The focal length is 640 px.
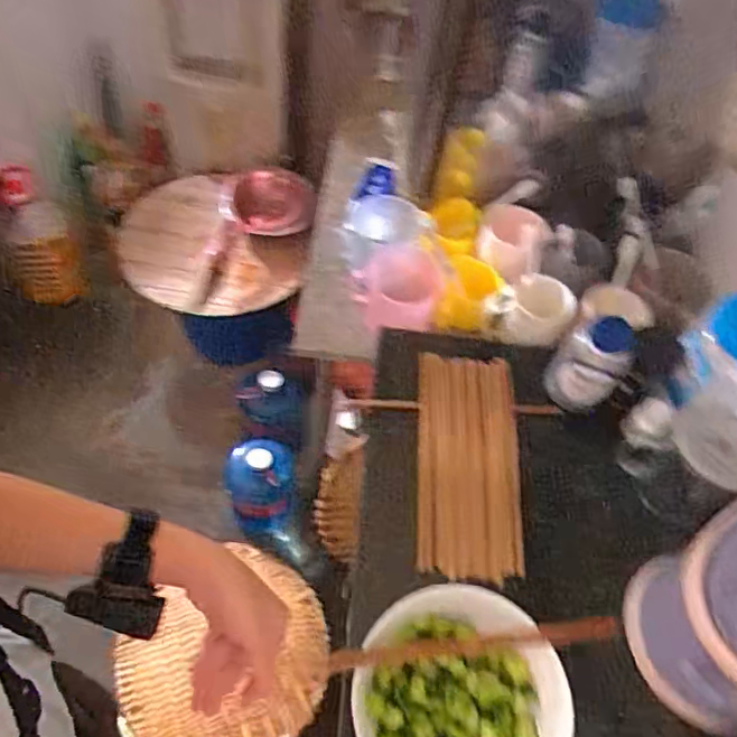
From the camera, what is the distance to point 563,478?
741 millimetres

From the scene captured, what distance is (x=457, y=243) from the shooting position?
883mm

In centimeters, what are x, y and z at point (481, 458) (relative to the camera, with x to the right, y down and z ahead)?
(13.5, 10.8, 76.6)

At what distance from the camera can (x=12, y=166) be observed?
4.970 ft

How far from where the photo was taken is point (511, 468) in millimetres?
760

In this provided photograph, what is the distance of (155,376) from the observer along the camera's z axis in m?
1.679

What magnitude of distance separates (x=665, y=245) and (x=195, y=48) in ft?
3.429

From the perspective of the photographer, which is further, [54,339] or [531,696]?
[54,339]

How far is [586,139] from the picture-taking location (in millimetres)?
1039

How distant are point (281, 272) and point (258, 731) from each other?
2.854 feet

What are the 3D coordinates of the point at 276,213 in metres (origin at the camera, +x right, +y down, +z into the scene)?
(-0.206, -0.346, 1.426)

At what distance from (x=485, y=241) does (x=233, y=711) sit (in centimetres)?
88.8

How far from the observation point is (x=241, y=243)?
4.384 ft

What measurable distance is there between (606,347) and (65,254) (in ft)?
4.548

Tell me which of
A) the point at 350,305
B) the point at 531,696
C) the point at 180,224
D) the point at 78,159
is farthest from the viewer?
the point at 78,159

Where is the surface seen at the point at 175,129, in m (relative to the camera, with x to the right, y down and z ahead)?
(-0.468, -0.579, 1.547)

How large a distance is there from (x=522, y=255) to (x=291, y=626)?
0.789 metres

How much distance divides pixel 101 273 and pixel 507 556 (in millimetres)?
1270

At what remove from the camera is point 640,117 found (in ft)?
3.220

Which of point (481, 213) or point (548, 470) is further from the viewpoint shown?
point (481, 213)

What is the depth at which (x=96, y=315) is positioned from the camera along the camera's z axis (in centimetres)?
164.7

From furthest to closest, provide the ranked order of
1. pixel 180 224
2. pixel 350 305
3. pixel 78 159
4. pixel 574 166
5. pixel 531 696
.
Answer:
pixel 78 159 > pixel 180 224 > pixel 574 166 > pixel 350 305 > pixel 531 696

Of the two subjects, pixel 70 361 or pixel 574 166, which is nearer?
pixel 574 166
